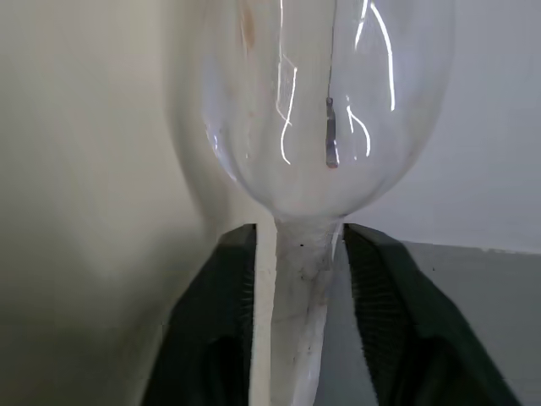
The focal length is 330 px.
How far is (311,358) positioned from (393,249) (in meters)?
0.05

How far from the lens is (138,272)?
80mm

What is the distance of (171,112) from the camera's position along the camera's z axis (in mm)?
81

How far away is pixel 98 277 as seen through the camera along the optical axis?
0.07 meters

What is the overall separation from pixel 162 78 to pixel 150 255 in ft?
0.16

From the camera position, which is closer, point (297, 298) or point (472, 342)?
point (472, 342)

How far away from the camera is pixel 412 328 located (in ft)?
0.23

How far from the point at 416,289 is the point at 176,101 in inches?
2.70

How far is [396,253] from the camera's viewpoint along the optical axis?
0.225 ft

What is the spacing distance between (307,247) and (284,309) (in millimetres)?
22

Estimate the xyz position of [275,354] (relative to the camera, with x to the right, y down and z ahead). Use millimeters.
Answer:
(2, 48, 104)

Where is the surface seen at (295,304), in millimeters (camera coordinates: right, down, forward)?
(8, 29, 96)

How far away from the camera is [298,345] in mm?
100

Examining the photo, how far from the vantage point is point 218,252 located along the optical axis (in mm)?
73

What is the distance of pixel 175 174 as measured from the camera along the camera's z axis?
0.08m

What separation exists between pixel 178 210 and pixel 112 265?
0.02 meters

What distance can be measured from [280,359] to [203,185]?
59 millimetres

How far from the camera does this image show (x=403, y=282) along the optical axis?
0.226 ft

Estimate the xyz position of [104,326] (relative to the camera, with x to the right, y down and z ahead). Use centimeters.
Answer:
(-3.4, 2.6, 6.9)
